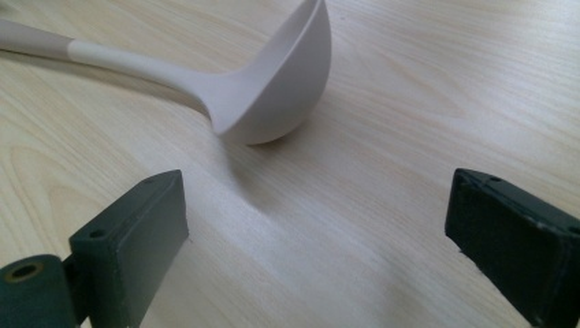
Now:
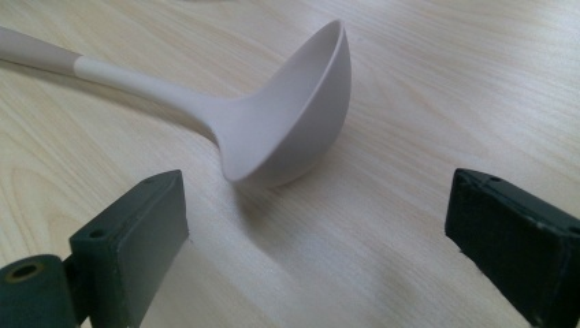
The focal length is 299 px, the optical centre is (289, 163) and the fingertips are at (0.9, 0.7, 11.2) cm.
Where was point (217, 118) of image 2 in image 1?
[206, 90]
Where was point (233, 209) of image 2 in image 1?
[224, 173]
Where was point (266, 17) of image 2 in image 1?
[251, 1]
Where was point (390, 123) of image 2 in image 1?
[372, 92]
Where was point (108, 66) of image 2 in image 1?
[101, 47]
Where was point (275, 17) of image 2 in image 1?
[261, 2]
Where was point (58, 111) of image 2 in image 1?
[53, 94]
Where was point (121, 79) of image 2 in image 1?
[113, 61]
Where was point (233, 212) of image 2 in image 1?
[224, 175]
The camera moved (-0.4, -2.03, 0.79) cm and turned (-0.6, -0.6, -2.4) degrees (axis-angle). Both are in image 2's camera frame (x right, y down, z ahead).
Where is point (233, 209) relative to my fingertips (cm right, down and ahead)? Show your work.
Same point in image 1: (224, 173)
Lens distortion: small
Corrected for the turn = (224, 173) rotated by (0.6, 0.6, 2.4) degrees = (227, 167)
Disparity in y = 167 − 209 = -42 px
Pixels from centre = 167 − 163 = 4 px
Depth = (focal length × move down − pixels from centre × move ahead) / disparity = (299 × (-2.03) − 4 × 0.79) / (-42) = (-606.97 − 3.16) / (-42) = -610.13 / (-42) = 14.5 cm
Right of the camera = (x − centre x) × depth / focal length = (233 − 289) × 14.5 / 299 = -2.7 cm
Down from the camera = (y − centre y) × depth / focal length = (209 − 163) × 14.5 / 299 = 2.2 cm
From the fingertips = (right, down, depth) − fingertips = (-2.7, 2.2, 14.5) − (0.9, 0.7, 11.2) = (-3.6, 1.5, 3.3) cm
If I closed now, would that point be between the fingertips? no
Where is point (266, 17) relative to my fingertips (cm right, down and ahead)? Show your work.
Same point in image 1: (251, 1)
Lens distortion: small
Corrected for the turn = (251, 1) rotated by (0.6, 0.6, 2.4) degrees = (261, -4)
Disparity in y = -4 − 17 = -21 px
Pixels from centre = -4 − 163 = -167 px
Depth = (focal length × move down − pixels from centre × move ahead) / disparity = (299 × (-2.03) − (-167) × 0.79) / (-21) = (-606.97 − (-131.93)) / (-21) = -475.04 / (-21) = 22.6 cm
Right of the camera ≈ -1.8 cm
Down from the camera ≈ -11.2 cm
From the fingertips = (right, down, depth) − fingertips = (-1.8, -11.2, 22.6) − (0.9, 0.7, 11.2) = (-2.7, -11.9, 11.4) cm
If I closed now, would that point be between the fingertips? no
